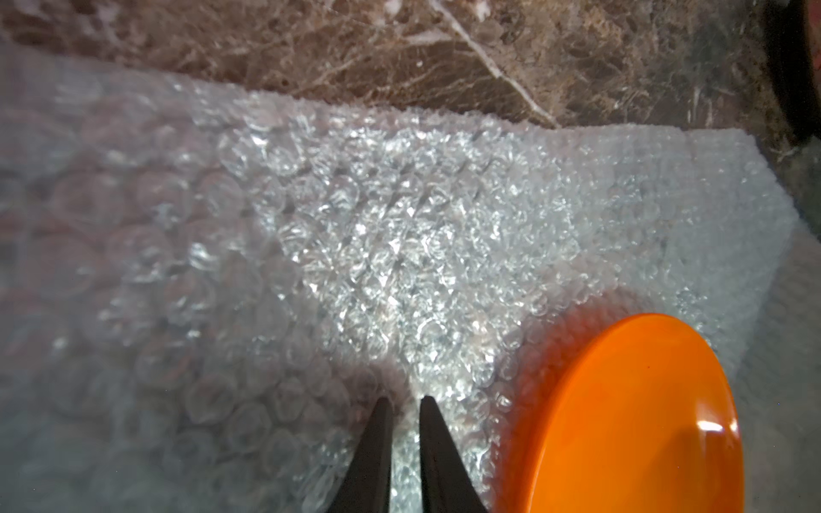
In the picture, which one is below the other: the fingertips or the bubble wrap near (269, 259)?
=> the fingertips
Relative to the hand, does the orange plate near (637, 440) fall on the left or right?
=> right
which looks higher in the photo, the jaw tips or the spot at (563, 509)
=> the jaw tips
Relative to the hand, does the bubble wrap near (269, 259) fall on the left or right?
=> left
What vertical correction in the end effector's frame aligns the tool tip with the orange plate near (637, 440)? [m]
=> down: 0.046 m
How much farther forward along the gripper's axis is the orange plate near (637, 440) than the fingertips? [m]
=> 0.018 m
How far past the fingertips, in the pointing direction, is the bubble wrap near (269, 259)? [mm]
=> 15 mm
